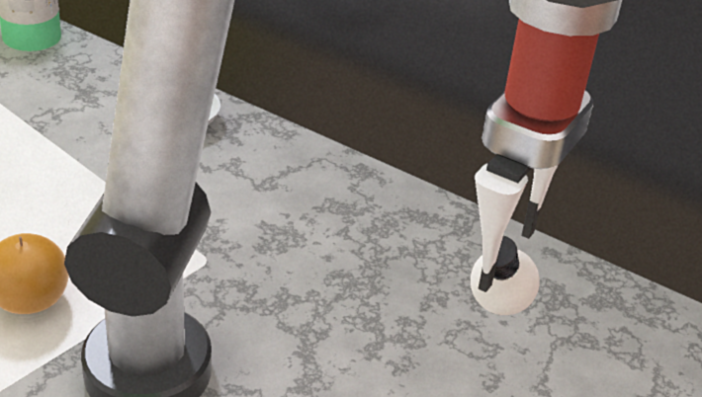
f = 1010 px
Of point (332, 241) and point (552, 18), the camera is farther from point (332, 241).
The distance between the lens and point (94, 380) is 34.8 in.
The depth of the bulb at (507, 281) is 29.4 in.
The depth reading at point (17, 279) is 36.8 in.
